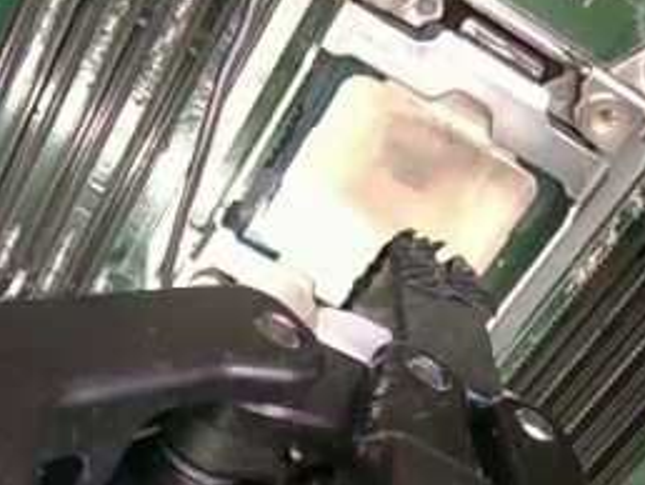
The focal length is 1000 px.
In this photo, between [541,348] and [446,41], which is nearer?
[446,41]

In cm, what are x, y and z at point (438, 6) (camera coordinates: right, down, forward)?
(2.1, -4.1, 18.0)

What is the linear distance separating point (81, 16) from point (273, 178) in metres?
0.045

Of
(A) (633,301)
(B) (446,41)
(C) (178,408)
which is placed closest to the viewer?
(C) (178,408)

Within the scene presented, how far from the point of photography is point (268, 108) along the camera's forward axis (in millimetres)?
189

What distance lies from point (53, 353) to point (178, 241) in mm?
109

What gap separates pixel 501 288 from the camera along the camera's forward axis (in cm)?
20.2

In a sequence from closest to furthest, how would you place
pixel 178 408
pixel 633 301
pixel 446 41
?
1. pixel 178 408
2. pixel 446 41
3. pixel 633 301

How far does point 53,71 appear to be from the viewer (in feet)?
0.612

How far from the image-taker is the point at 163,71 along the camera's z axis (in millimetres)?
187

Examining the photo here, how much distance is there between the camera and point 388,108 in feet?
0.604

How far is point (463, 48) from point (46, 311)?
107mm

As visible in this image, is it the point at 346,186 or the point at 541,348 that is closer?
the point at 346,186

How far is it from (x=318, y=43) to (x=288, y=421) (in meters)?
0.094

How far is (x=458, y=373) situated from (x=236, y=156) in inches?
2.98

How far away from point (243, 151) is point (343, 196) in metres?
0.021

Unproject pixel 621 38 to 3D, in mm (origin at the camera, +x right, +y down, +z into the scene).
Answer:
(55, -37, 185)

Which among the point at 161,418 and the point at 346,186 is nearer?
the point at 161,418

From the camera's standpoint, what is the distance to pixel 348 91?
0.183m

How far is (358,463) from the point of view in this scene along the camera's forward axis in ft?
0.327

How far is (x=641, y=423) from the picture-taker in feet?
0.712

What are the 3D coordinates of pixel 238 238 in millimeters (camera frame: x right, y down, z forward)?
(-16, 0, 196)

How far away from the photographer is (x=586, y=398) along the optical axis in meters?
0.215
